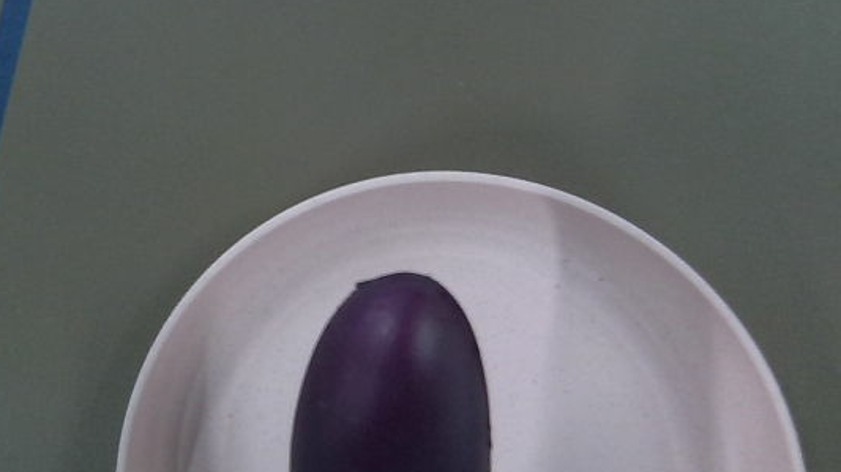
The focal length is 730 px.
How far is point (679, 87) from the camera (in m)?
0.246
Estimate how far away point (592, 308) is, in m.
0.235
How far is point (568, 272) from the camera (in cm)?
23.4
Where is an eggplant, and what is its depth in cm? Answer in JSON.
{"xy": [390, 445], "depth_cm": 14.1}
